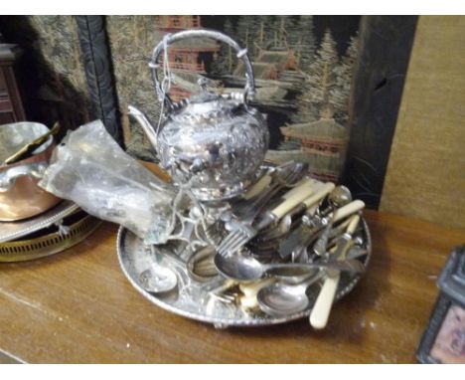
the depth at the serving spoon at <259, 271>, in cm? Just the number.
87.0
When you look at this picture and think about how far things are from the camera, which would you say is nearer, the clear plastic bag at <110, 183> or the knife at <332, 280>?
knife
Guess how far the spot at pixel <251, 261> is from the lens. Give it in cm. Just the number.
88.4
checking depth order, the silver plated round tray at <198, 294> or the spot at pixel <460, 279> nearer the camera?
spot at pixel <460, 279>
